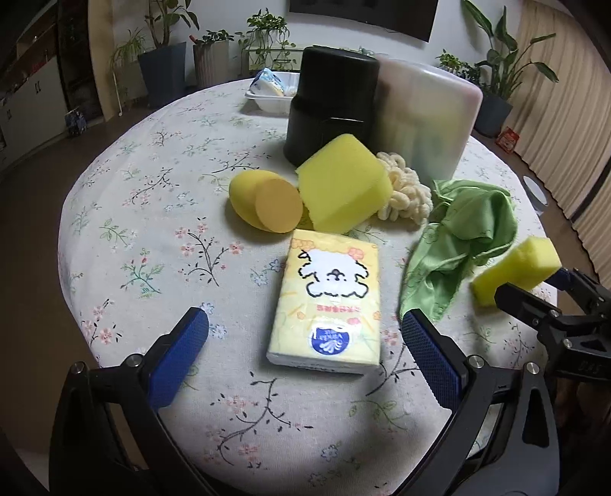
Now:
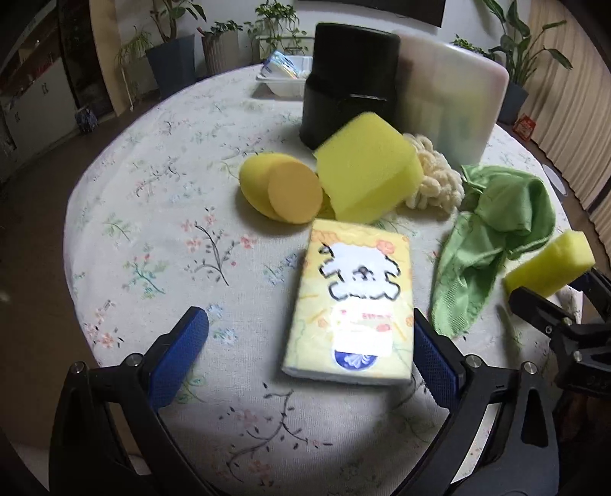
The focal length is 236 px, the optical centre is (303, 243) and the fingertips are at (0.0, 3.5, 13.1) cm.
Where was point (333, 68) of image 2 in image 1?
[316, 91]
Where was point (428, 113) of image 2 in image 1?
[403, 133]
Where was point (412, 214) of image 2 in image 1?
[384, 226]
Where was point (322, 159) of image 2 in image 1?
[303, 175]
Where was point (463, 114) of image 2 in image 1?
[435, 133]
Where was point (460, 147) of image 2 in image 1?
[433, 163]
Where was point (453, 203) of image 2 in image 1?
[422, 215]
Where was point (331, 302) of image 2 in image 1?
[308, 299]
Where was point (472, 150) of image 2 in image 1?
[444, 166]
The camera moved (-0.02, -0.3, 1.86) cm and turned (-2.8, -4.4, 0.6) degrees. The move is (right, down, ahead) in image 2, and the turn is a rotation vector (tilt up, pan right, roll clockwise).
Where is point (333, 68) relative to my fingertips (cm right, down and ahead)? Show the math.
In image 1: (316, 91)
Lens distortion: too large to triangulate
Depth by eye ≈ 13.7 cm
Right of the camera ≈ 2.2 cm
Down from the camera ≈ -12.9 cm
Offset = (right, down, depth) - fingertips = (2.2, -12.9, 13.7) - (0.0, 3.5, 13.1) = (2.2, -16.4, 0.6) cm
If I closed now, would that point be between the fingertips? no
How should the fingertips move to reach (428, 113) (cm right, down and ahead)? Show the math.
In image 1: (403, 133)
Lens distortion: too large to triangulate
Depth by eye ≈ 14.9 cm
Right of the camera ≈ 10.1 cm
Down from the camera ≈ -10.5 cm
Offset = (right, down, depth) - fingertips = (10.1, -10.5, 14.9) - (0.0, 3.5, 13.1) = (10.1, -14.0, 1.8) cm
If I closed now, would that point be between the fingertips? no
